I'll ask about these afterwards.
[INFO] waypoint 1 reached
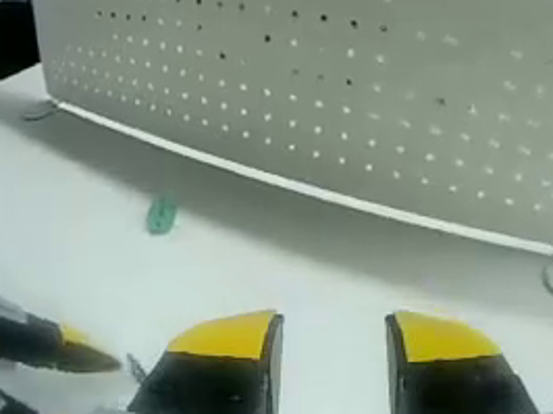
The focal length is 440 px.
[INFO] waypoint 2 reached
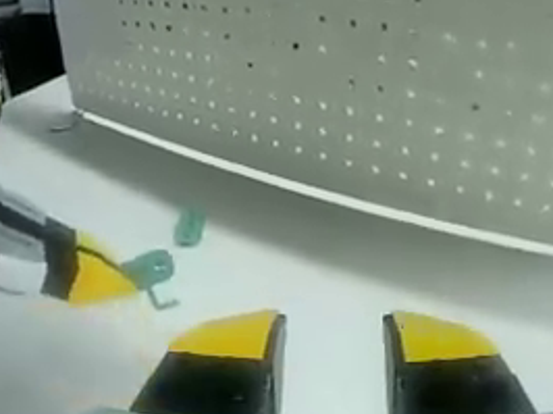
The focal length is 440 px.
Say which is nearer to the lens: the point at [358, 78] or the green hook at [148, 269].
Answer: green hook at [148, 269]
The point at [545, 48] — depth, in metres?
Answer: 0.251
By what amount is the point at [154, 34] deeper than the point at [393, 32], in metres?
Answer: 0.133
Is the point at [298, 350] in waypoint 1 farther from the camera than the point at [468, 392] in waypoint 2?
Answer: yes
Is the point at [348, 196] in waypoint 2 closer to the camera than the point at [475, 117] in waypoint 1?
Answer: no
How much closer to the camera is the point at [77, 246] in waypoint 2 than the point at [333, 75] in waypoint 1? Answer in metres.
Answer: 0.104
